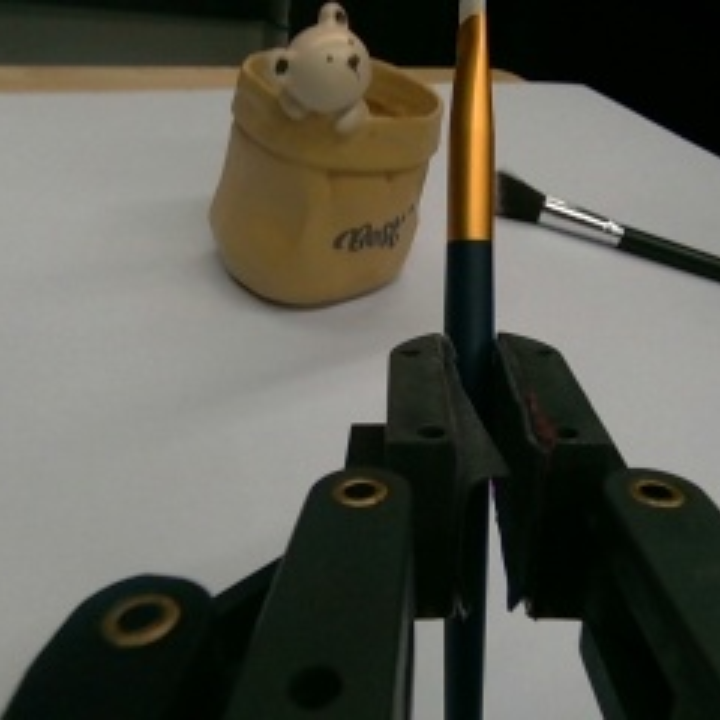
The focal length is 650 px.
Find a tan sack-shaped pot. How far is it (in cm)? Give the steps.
Position in the image: (322, 187)
Opposite edges: (228, 138), (425, 178)
Size in the image = sqrt((425 - 228)^2 + (178 - 138)^2) = 201 px
Physical size: about 7.4 cm
Depth = focal length * physical size / size in the image = 650 * 7.4 / 201 = 23.9 cm
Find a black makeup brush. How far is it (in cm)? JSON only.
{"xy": [616, 229], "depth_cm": 35.4}
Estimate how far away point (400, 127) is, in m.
0.227
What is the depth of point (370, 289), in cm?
27.2
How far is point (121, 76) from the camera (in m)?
0.442
